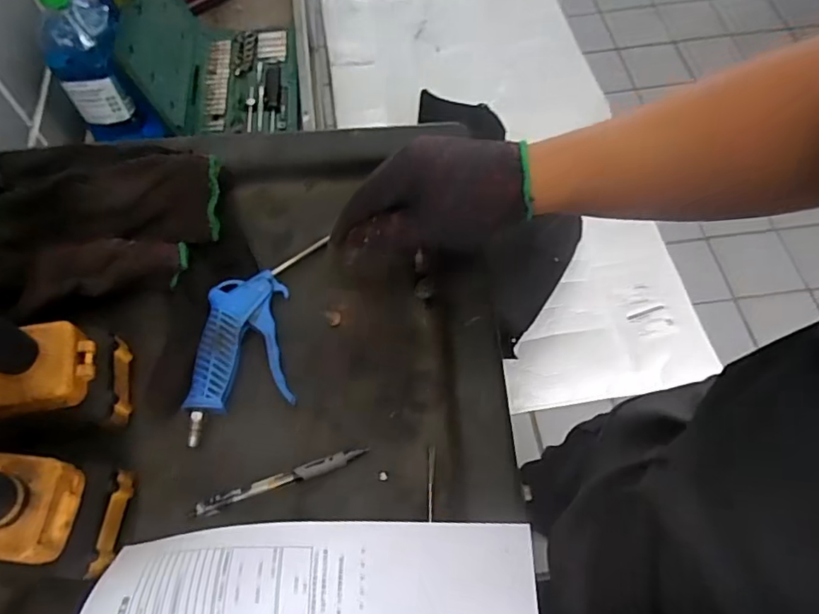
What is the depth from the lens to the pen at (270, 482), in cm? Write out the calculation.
Edge pixels: (192, 513), (368, 450)
Physical size across the line of sight ≈ 14.1 cm
Size in the image = √((368 − 192)² + (513 − 450)²) = 187 px
Focal length ≈ 550 px
Distance from the camera = focal length × physical size ÷ size in the image = 550 × 14.1 ÷ 187 = 41.5 cm
